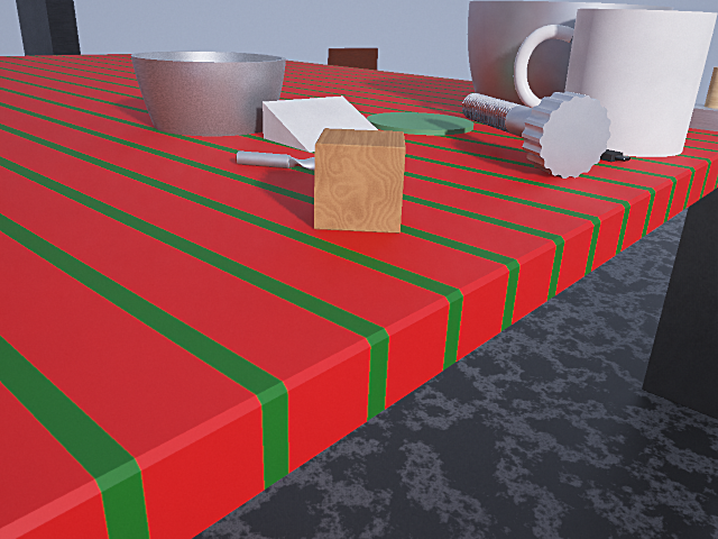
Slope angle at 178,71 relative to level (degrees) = 83 deg
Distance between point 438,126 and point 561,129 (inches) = 6.3 inches
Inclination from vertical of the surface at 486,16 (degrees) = 2 deg
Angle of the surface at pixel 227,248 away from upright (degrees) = 90 deg
